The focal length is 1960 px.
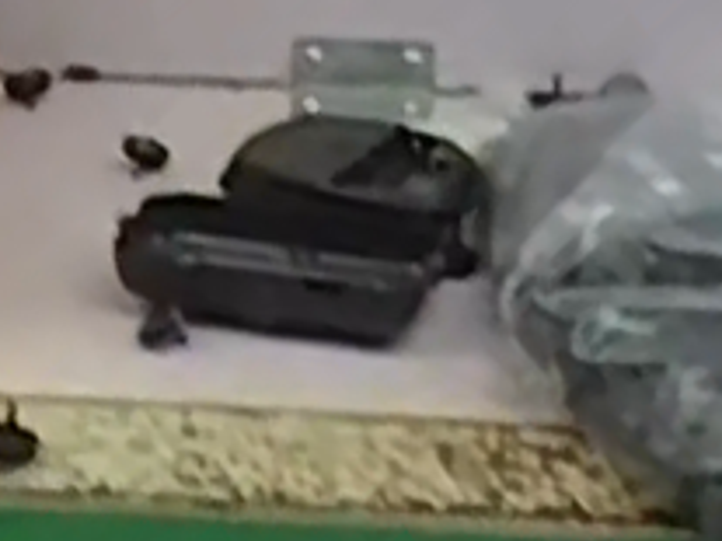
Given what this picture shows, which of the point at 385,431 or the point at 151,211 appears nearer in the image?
the point at 385,431

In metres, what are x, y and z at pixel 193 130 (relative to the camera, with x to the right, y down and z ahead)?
(-0.069, -0.057, 0.801)

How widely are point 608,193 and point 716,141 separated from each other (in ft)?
0.144

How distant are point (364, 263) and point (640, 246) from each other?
0.104 m

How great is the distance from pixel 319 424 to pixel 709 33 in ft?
1.212

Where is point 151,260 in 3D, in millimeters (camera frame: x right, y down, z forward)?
(-72, -4, 670)

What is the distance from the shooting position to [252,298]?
658 mm

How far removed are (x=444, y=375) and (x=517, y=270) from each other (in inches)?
2.08

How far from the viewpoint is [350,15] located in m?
1.092

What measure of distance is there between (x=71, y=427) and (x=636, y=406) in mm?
174

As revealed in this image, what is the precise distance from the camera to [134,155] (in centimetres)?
76.1

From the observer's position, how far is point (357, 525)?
0.568m

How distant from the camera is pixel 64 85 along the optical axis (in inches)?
32.82

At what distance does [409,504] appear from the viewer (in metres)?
0.580

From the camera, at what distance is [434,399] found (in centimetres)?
63.9

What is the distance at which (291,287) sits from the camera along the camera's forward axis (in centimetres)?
65.7

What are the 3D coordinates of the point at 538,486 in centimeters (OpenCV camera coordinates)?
(5.3, 6.4, 58.6)

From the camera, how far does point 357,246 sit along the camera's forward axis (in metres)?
0.690

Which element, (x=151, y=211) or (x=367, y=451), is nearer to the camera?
(x=367, y=451)

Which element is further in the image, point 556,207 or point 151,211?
point 151,211

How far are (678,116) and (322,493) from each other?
170 millimetres
